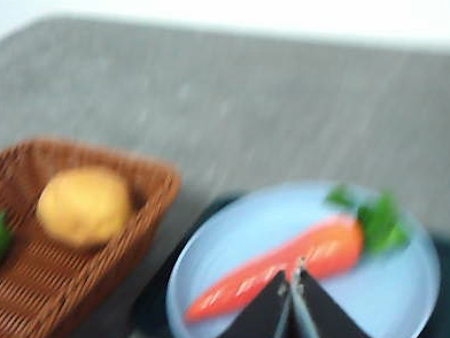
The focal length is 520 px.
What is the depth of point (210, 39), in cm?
81.2
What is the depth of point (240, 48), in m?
0.78
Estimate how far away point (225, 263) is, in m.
0.42
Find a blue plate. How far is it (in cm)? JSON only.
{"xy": [388, 293], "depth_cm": 38.8}
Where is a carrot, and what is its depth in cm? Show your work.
Pixel: (332, 245)
Edge pixels: (206, 290), (395, 205)
Apparent span = √((395 − 206)² + (290 − 205)²) = 207 px
Actual span ≈ 16.0 cm
Depth = focal length × actual span ÷ apparent span = 520 × 16.0 ÷ 207 = 40.2 cm
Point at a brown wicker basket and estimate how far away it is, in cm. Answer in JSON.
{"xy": [48, 283], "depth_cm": 42.3}
